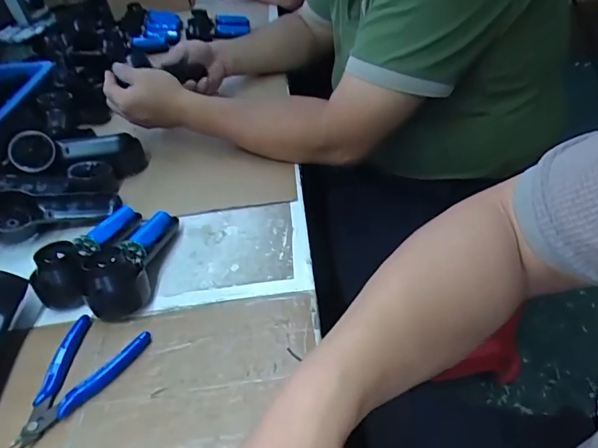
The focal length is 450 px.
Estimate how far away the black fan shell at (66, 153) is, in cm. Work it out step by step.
Opposite edges: (6, 152), (146, 156)
True span ≈ 19.5 cm
Span in pixels = √((146 - 6)² + (156 - 152)²) = 140 px
Distance from the camera = focal length · true span / span in pixels = 450 · 19.5 / 140 = 62.7 cm
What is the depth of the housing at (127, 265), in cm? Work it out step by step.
Opposite edges: (84, 293), (178, 229)
True span ≈ 12.0 cm
Span in pixels = √((178 - 84)² + (293 - 229)²) = 114 px
Distance from the camera = focal length · true span / span in pixels = 450 · 12.0 / 114 = 47.4 cm
